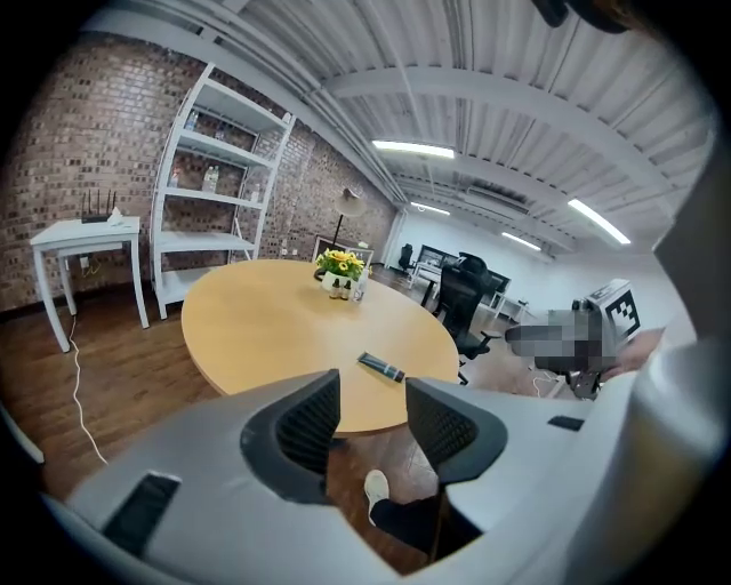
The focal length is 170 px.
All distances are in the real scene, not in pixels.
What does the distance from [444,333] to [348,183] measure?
146.50 inches

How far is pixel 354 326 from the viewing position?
539mm

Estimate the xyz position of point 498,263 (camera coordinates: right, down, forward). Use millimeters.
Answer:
(3906, -755, 4495)

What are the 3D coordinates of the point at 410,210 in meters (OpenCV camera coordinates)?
(1.363, -2.568, 5.354)

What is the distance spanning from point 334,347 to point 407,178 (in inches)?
200.37

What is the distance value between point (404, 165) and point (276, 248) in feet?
11.657

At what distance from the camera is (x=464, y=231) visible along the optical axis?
4719 mm

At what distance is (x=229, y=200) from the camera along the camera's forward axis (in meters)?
1.149

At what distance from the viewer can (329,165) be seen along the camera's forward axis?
8.865ft

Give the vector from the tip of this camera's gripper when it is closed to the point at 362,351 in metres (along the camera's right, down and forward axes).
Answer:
(-0.025, 0.110, 0.322)

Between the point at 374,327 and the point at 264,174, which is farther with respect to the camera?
the point at 264,174

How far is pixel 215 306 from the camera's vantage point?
1.212ft

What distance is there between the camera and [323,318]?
52.4 cm

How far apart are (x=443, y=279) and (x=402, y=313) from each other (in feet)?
2.912

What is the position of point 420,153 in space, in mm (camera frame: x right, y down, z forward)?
(801, -2100, 2231)

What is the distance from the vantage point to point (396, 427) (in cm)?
26.4

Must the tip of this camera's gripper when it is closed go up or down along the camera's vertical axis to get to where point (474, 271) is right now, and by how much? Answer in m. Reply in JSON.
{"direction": "up", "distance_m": 0.184}

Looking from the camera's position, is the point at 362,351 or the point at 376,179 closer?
the point at 362,351

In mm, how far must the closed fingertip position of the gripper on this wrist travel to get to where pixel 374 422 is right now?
228

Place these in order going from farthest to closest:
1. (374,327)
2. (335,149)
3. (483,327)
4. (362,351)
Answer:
(483,327), (335,149), (374,327), (362,351)

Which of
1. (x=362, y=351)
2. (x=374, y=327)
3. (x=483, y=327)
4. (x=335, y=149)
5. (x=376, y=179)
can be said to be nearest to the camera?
(x=362, y=351)

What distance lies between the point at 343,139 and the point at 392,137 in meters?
0.940

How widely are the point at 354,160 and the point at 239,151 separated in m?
2.746

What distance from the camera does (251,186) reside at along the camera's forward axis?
1.765m

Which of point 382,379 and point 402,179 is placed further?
point 402,179

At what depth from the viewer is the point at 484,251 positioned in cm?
460.5

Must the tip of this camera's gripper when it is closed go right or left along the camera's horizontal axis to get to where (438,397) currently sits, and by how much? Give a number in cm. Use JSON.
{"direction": "right", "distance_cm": 2.6}
